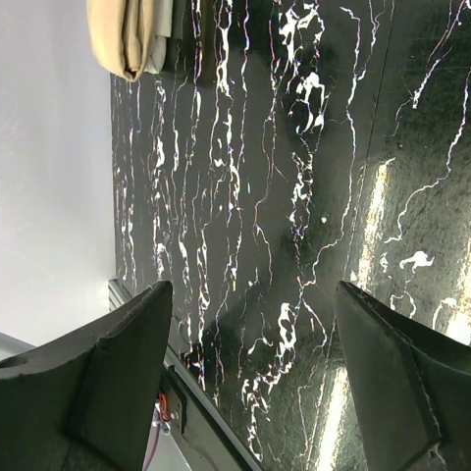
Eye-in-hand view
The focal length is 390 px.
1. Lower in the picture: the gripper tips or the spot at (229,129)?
The gripper tips are lower in the picture.
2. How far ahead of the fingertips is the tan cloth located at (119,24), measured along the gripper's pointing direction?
Still 15.7in.
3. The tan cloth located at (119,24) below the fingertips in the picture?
No.
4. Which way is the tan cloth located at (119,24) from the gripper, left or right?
Left, that's it.
